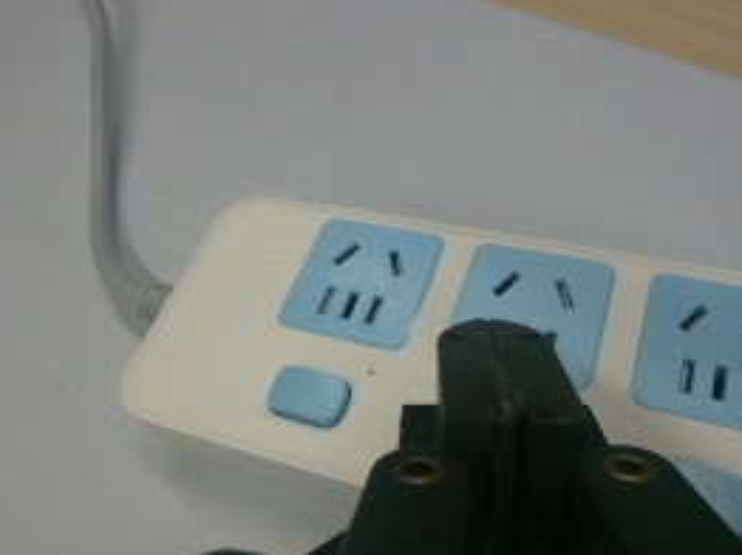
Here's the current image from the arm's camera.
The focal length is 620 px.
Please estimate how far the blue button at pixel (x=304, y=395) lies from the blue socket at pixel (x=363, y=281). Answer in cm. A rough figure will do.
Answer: around 3 centimeters
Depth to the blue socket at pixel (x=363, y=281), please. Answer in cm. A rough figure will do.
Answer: around 15 centimeters
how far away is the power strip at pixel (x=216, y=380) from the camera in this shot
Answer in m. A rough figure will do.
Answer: around 0.14 meters
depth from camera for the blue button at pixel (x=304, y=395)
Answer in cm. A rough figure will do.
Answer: around 14 centimeters
